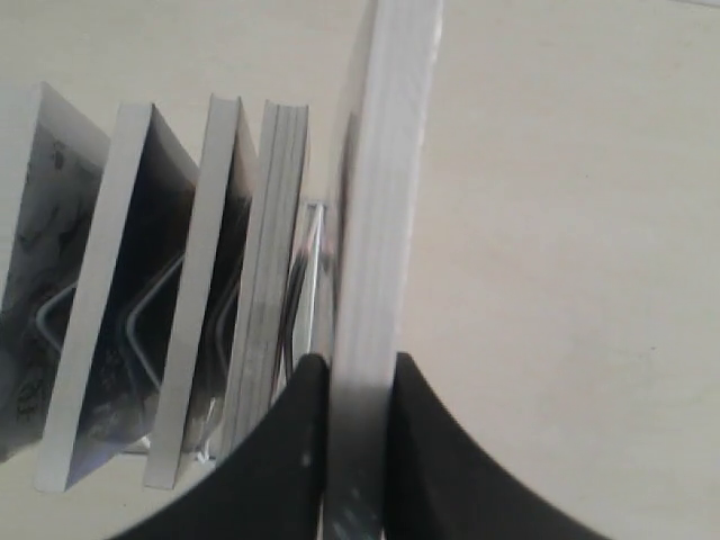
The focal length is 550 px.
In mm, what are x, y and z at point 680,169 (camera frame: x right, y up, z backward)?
(250, 60, -435)

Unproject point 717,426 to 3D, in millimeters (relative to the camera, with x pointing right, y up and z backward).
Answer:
(263, -132, -409)

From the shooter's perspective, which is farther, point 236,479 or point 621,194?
point 621,194

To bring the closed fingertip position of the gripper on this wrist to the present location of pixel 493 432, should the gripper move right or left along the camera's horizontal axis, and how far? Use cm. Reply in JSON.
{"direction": "right", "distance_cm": 9.9}

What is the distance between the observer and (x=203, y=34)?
43.8 cm

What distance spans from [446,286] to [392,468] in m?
0.331

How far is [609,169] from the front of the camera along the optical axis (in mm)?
434

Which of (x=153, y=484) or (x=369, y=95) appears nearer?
(x=369, y=95)

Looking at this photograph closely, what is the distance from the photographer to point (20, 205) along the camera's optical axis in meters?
0.210

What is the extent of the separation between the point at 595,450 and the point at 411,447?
382 mm

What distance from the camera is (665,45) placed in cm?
44.8

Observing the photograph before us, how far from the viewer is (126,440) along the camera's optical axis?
0.831ft

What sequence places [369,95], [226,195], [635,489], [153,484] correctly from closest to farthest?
[369,95] < [153,484] < [226,195] < [635,489]

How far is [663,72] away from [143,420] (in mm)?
447

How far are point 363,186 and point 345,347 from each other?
1.15 inches

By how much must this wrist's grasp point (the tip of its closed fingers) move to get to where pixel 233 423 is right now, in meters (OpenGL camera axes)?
(-0.044, -0.031, -0.078)

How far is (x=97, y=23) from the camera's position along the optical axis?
17.20 inches

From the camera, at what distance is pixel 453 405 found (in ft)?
1.337

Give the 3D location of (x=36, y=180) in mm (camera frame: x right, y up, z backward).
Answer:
(-125, 26, -218)

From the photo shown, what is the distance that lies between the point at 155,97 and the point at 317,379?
1.272ft

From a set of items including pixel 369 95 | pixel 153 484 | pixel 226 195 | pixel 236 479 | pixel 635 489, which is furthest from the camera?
pixel 635 489

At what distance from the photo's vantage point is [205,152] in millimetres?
220

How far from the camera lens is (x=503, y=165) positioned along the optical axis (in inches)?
17.01

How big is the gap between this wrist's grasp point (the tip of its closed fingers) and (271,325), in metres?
0.089

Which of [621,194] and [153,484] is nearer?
[153,484]

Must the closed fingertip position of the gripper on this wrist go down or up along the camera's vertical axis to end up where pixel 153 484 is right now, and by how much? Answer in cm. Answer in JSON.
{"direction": "down", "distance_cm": 5.2}

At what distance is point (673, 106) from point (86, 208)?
0.427 metres
